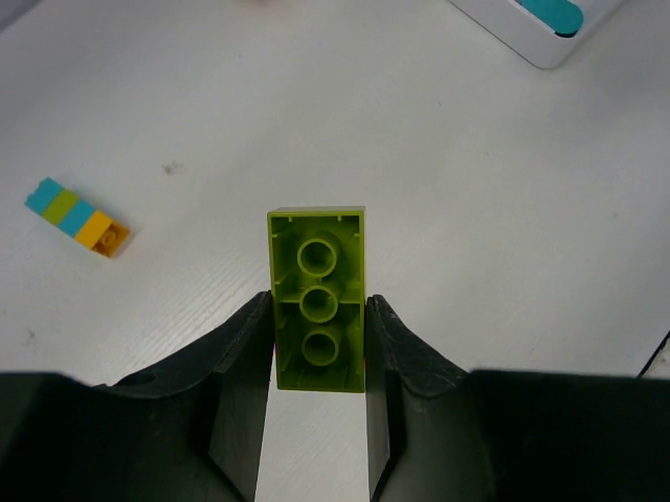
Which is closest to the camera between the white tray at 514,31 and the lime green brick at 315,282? The lime green brick is closest.
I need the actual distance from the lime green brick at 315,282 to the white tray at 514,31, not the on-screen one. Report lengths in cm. Approximately 39.7 centimetres.
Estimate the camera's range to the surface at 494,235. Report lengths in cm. 37.1 centimetres from the camera.
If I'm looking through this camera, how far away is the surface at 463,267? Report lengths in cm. Estimated at 36.4 centimetres.
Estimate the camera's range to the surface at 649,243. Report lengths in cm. 36.7 centimetres or so.
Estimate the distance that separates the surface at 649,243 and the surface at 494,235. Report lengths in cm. Estimated: 14.1 centimetres.
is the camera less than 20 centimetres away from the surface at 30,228 No
